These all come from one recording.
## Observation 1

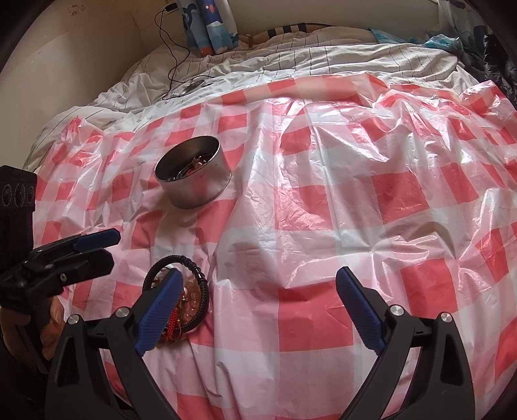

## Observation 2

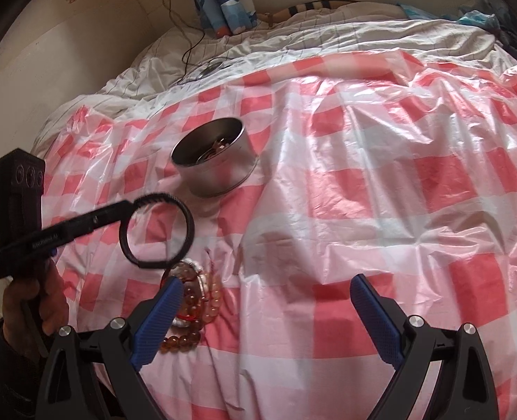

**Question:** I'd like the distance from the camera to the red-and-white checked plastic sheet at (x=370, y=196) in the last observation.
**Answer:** Approx. 171 mm

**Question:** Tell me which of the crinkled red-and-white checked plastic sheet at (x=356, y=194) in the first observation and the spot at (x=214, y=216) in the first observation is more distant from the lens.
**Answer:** The spot at (x=214, y=216) in the first observation

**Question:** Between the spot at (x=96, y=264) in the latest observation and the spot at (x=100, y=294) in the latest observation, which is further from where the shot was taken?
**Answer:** The spot at (x=96, y=264) in the latest observation

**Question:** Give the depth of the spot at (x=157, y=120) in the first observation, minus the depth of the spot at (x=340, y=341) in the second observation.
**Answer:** 332 mm

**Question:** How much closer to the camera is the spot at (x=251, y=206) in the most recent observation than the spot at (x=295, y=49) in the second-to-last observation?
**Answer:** 319 mm

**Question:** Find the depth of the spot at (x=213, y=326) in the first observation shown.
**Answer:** Approx. 146 mm

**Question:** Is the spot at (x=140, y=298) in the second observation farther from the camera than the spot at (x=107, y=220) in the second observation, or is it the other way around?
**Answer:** The spot at (x=140, y=298) in the second observation

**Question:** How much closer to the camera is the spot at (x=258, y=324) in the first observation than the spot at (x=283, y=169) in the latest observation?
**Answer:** 54 mm

